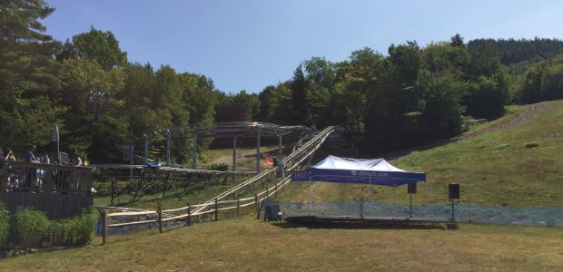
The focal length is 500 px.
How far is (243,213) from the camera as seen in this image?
26.9m

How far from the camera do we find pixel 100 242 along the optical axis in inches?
675

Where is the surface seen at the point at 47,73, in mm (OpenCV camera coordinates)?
(-18994, -5053, 41000)

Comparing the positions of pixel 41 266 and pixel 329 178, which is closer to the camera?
pixel 41 266

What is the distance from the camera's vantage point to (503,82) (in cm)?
7738

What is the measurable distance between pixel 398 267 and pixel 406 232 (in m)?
7.64

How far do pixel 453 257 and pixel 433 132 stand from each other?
5040 centimetres

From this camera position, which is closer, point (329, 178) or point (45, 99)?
point (329, 178)

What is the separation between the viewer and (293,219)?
22281 mm

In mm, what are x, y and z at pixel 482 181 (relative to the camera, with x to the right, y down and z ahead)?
(14184, 3234, 35594)

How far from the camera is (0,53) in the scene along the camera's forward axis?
36500mm

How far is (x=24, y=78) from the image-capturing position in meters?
39.5

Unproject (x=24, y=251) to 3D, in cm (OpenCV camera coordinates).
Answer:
(-769, 347, 1512)

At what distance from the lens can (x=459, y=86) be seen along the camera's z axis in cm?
6247

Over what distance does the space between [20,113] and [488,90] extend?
63.2m

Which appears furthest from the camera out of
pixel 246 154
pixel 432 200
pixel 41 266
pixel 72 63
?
pixel 246 154

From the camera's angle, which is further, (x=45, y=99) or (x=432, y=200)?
(x=45, y=99)

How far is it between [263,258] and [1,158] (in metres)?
8.87

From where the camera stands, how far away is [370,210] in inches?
975

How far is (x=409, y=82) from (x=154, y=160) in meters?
32.0

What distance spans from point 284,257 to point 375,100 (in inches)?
2061

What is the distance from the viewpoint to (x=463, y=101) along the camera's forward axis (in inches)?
2982

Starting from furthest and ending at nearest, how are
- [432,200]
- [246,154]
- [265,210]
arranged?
1. [246,154]
2. [432,200]
3. [265,210]
